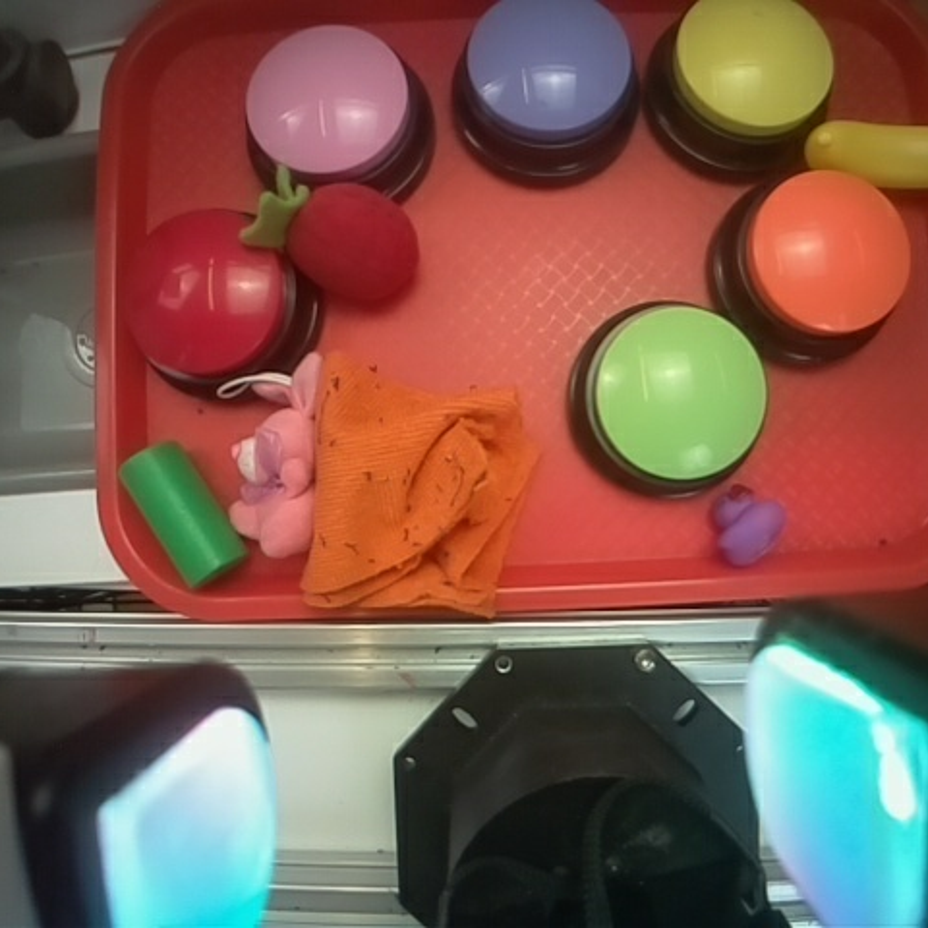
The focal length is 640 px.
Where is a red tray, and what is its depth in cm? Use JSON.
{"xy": [548, 271], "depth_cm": 29.5}
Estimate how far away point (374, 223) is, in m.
0.255
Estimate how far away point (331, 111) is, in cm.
26.0
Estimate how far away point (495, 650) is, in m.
0.270
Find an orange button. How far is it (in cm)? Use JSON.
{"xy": [828, 252], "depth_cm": 27.0}
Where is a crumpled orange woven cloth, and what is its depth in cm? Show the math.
Pixel: (412, 484)
Edge pixels: (410, 608), (430, 391)
Size in pixels = √((430 − 410)² + (608 − 391)²) = 218 px
Actual size ≈ 9.0 cm
Distance from the camera = focal length × actual size ÷ size in pixels = 640 × 9.0 ÷ 218 = 26.4 cm
